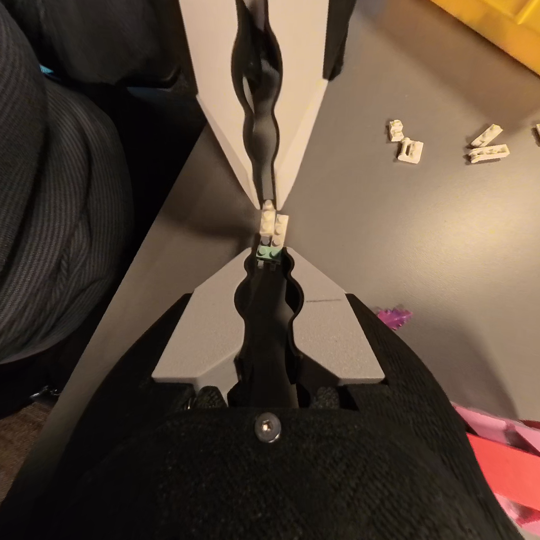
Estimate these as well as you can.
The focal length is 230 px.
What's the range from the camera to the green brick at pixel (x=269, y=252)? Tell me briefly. It's roughly 0.146 m from the lens.
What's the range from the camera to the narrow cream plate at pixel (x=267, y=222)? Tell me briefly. It's roughly 0.147 m from the lens.
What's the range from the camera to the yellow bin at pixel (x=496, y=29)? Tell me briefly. It's roughly 0.172 m from the lens.
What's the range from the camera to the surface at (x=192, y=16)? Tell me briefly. It's roughly 0.100 m from the lens.
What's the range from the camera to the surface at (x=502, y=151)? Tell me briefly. It's roughly 0.157 m from the lens.
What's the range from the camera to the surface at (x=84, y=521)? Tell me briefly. It's roughly 0.038 m from the lens.
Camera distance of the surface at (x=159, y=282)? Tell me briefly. Roughly 0.159 m.
